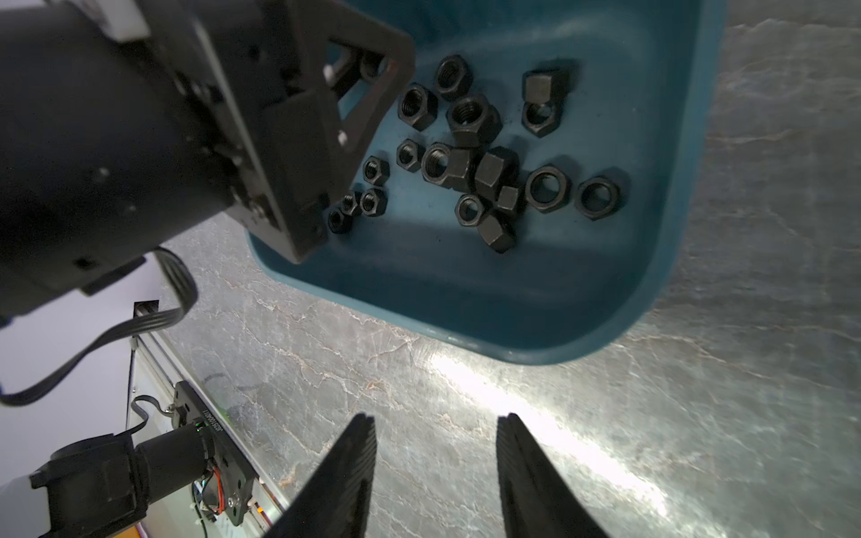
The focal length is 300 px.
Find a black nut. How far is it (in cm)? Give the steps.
Pixel: (452, 79)
Endpoints: (435, 86), (469, 68)
Size in pixels = √((469 - 435)² + (86 - 68)²) = 38 px
Real size ≈ 2.2 cm
Distance = focal length · real size / size in pixels = 300 · 2.2 / 38 = 17.4 cm
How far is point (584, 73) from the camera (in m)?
0.148
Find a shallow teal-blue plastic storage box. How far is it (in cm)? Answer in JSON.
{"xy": [539, 303], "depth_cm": 16.3}
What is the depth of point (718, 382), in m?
0.128
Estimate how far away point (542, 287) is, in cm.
16.4
